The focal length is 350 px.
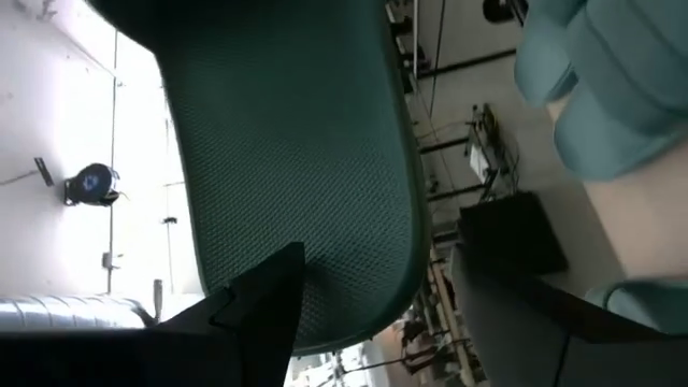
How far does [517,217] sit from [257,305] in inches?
106.78

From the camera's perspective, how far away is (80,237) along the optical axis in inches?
91.18

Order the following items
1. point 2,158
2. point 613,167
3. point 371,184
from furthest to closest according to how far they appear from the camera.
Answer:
1. point 2,158
2. point 613,167
3. point 371,184

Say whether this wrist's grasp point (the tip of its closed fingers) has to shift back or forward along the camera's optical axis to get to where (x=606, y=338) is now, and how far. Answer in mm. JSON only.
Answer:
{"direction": "back", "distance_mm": 56}

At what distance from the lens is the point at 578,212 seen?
2043 mm

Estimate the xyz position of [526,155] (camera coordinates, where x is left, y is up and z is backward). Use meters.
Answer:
(-1.293, 0.304, -2.503)

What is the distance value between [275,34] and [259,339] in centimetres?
12.2

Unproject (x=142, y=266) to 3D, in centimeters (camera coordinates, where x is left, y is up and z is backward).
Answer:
(161.7, -54.2, -272.8)

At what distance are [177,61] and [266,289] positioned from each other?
0.130 metres

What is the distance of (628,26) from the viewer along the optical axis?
0.637 ft

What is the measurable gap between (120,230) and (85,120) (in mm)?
869

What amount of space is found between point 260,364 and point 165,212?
346.8 centimetres

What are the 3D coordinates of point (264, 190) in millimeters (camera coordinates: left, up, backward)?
(30, 2, -127)

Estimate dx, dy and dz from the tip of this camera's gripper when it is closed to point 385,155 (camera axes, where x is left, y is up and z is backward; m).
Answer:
(-0.003, 0.033, -0.007)

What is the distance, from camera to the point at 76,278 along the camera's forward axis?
2.225m

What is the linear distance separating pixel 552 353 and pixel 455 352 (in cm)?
294.2

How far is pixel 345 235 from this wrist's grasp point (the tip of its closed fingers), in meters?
0.013

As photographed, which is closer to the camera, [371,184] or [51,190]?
[371,184]

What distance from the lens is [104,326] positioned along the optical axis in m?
1.747

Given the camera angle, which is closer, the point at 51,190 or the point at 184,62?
the point at 184,62

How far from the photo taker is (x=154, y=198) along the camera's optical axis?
10.013 feet

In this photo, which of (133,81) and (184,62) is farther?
(133,81)

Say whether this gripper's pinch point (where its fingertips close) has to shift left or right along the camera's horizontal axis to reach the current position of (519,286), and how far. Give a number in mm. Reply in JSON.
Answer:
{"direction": "right", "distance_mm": 27}

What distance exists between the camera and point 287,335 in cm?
8.5

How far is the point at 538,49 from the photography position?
1.100 feet

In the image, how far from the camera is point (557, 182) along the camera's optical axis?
2185mm

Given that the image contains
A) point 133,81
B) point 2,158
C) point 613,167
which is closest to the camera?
point 613,167
